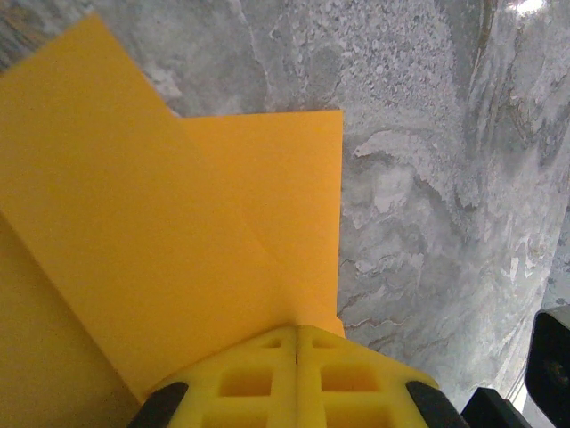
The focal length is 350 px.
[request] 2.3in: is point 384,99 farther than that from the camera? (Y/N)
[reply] Y.
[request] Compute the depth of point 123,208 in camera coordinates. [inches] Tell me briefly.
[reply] Roughly 2.2in.
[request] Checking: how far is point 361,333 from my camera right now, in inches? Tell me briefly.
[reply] Roughly 4.8in.
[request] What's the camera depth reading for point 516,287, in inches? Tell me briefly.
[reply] Somewhere near 12.4in.
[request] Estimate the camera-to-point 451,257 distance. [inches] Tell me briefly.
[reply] It's about 6.8in away.
